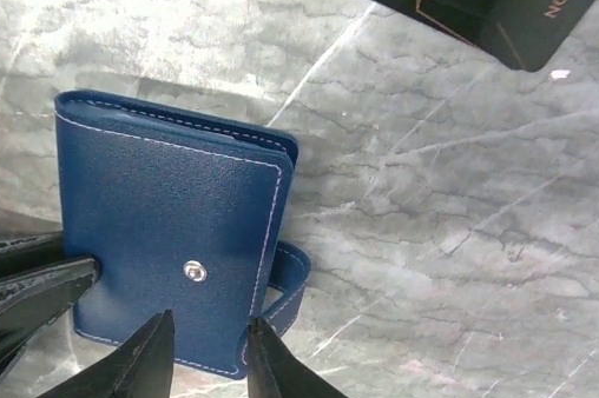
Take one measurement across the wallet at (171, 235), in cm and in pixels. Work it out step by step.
True span ≈ 9.1 cm
Edges: (62, 211), (310, 266)
Span in the image = √((310 - 62)² + (266 - 211)²) = 254 px
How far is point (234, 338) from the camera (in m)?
0.20
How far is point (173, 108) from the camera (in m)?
0.16
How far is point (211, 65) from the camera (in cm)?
15.2
